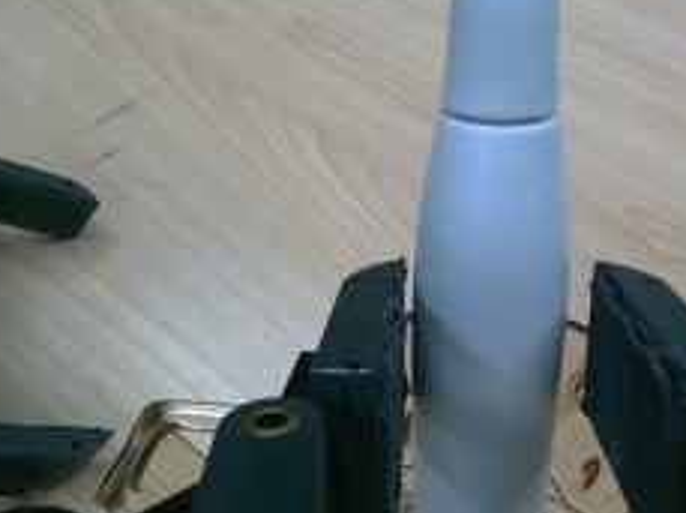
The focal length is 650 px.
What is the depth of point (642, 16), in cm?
33.4
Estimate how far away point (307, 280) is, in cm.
24.3
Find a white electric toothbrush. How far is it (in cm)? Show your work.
Location: (489, 295)
Edges: (414, 273), (567, 273)
Size in the image = 567 - 414 = 153 px
Actual size ~ 2.1 cm
Distance = focal length * actual size / size in the image = 650 * 2.1 / 153 = 8.9 cm
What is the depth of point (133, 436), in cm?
21.0
